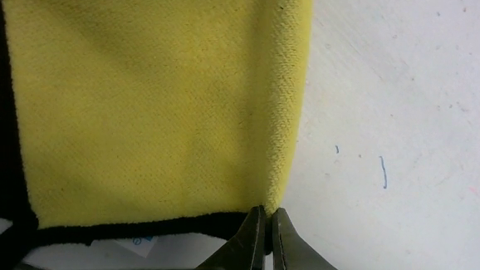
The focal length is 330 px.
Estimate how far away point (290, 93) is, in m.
0.148
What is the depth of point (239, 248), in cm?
9.6
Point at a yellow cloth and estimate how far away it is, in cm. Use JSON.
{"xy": [159, 81], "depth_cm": 15.2}
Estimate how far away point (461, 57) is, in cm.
24.1
